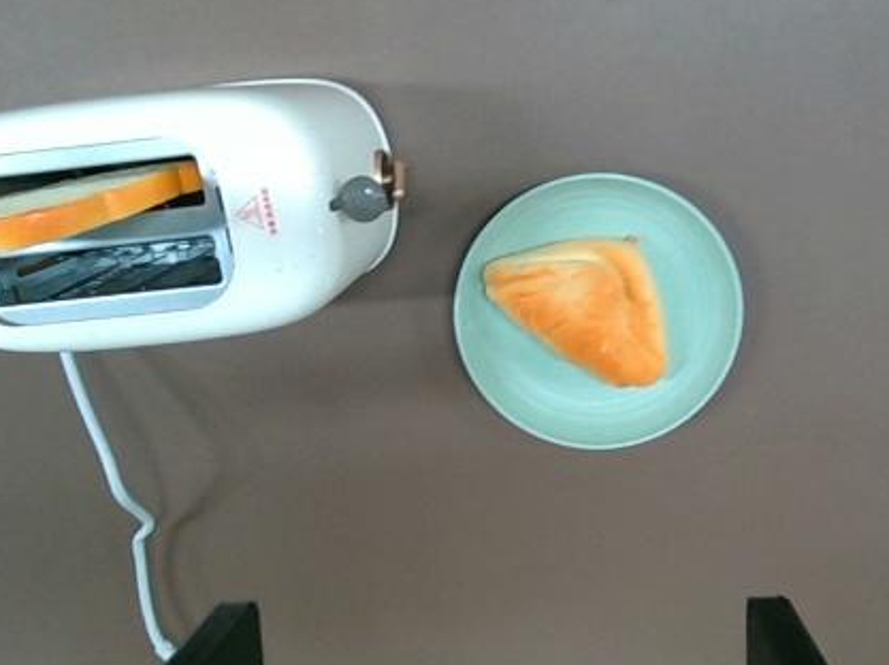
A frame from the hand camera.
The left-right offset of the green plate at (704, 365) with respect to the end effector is 108 millimetres right.
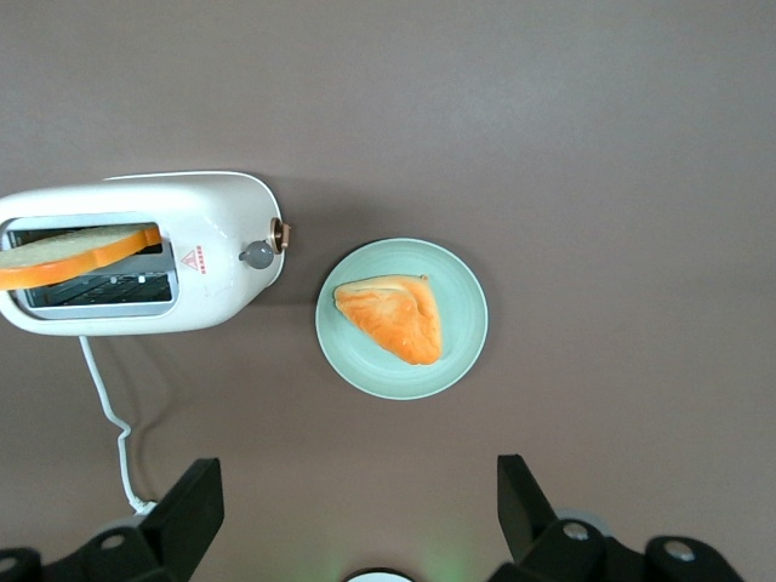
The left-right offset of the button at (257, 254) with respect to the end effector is 107 millimetres left.
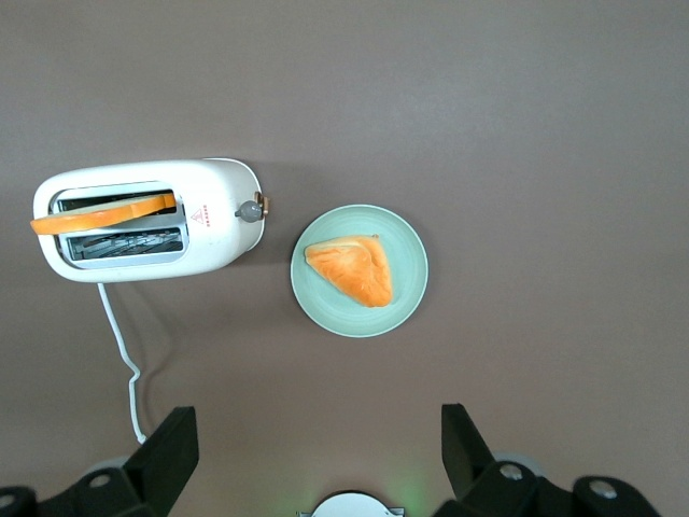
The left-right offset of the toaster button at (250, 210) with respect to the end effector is 102 millimetres left.
